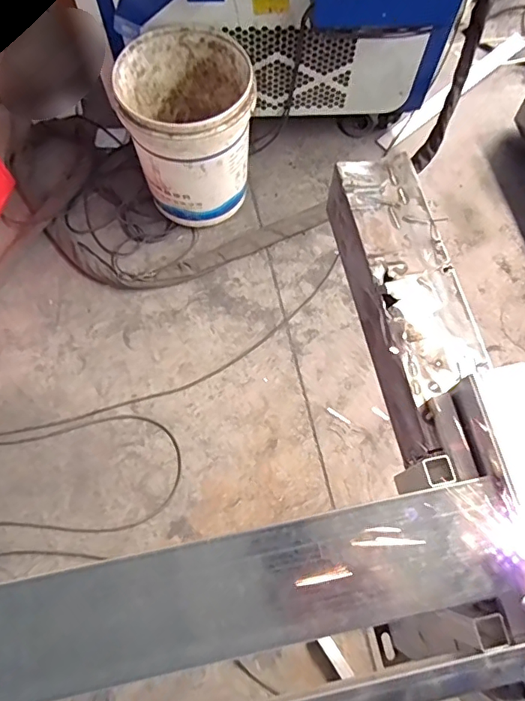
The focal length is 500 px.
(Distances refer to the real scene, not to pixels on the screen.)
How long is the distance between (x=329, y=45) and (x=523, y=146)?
0.652 metres

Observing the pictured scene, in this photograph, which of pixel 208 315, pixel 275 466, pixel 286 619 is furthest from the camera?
pixel 208 315

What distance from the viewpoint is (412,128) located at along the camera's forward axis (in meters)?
1.412

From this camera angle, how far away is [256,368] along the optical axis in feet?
4.117

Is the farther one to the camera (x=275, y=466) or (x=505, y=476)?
(x=275, y=466)

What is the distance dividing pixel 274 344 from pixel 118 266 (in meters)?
0.473

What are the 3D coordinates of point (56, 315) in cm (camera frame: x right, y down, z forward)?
(-53.9, -9.1, 131.8)

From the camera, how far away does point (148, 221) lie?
4.534 ft

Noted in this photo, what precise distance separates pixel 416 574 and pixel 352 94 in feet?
4.265

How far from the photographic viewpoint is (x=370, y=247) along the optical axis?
0.479 metres

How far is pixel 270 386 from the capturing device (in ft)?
4.070

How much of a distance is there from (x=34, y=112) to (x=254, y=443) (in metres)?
1.254

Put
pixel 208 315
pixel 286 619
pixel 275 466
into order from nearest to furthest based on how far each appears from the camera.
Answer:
pixel 286 619, pixel 275 466, pixel 208 315

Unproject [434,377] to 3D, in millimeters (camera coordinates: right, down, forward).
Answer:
(150, 23, 439)

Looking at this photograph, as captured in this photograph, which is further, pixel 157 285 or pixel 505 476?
pixel 157 285

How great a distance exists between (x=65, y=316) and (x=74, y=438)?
325mm

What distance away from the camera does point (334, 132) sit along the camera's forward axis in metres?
1.467

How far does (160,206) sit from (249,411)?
60.4 centimetres

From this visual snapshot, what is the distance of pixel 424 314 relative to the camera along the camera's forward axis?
1.497 ft

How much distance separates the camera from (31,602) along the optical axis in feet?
1.140

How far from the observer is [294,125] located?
1488 mm

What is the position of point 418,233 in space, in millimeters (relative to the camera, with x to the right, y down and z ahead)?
(150, -112, 482)

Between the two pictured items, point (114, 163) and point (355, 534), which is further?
point (114, 163)
